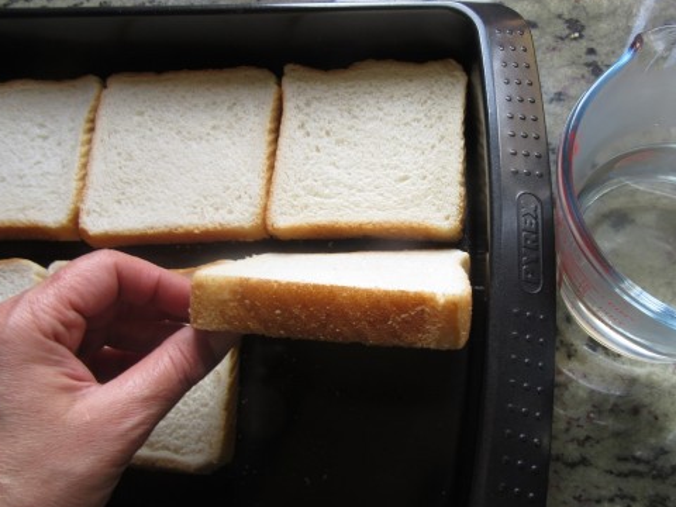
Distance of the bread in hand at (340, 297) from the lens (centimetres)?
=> 40.7
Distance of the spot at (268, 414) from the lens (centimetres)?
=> 47.1
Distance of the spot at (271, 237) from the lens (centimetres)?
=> 50.0
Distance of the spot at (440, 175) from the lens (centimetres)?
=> 48.5
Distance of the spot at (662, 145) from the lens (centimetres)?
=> 44.8
